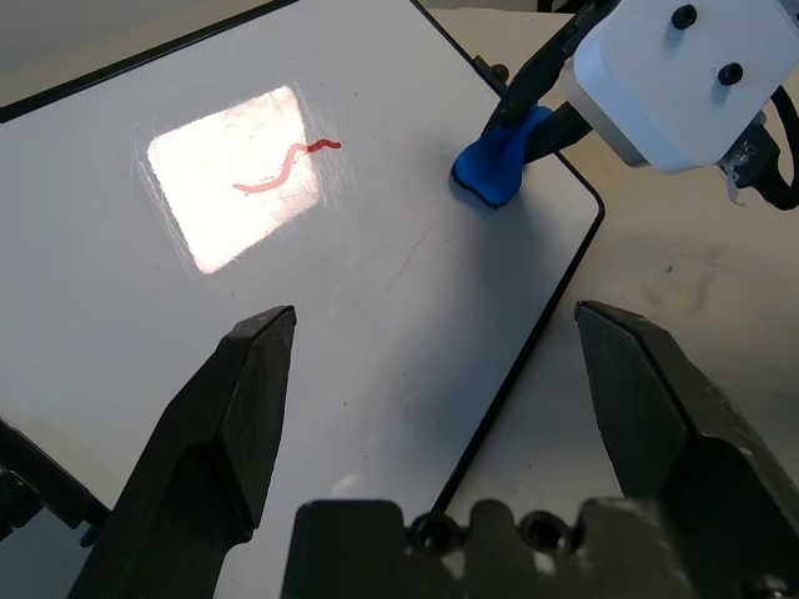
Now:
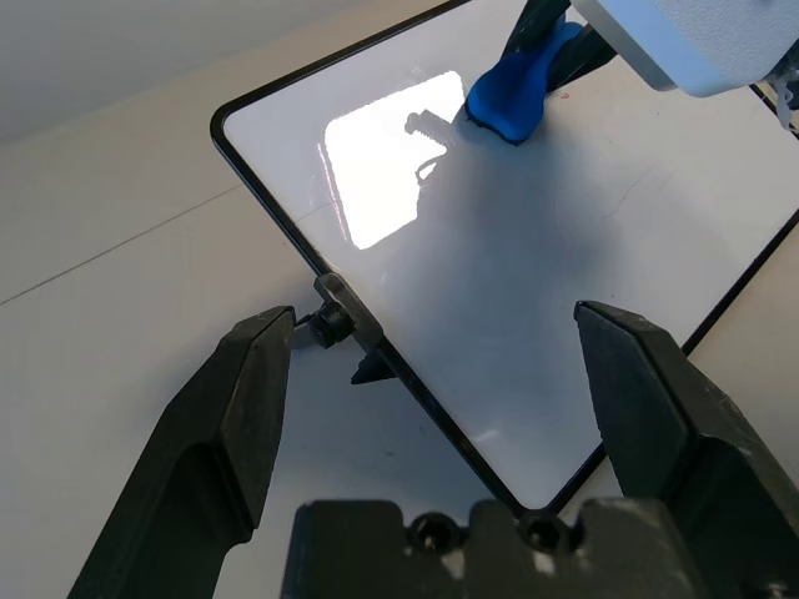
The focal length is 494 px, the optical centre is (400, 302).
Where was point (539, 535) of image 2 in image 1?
on the gripper
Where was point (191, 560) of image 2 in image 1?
on the gripper
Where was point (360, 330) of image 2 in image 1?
moved
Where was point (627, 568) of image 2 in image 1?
on the gripper
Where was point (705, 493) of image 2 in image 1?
on the gripper
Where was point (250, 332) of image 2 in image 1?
on the gripper
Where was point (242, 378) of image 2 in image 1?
on the gripper
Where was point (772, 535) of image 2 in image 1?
on the gripper
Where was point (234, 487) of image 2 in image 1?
on the gripper
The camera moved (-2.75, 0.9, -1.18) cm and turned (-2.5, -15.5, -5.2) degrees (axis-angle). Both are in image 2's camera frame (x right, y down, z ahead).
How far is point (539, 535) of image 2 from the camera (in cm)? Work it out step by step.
Same point in image 1: it moves with the camera, so can't triangulate
Estimated depth ≈ 6.1 cm
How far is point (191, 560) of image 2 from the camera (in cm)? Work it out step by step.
Same point in image 1: it moves with the camera, so can't triangulate
Estimated depth ≈ 7.2 cm
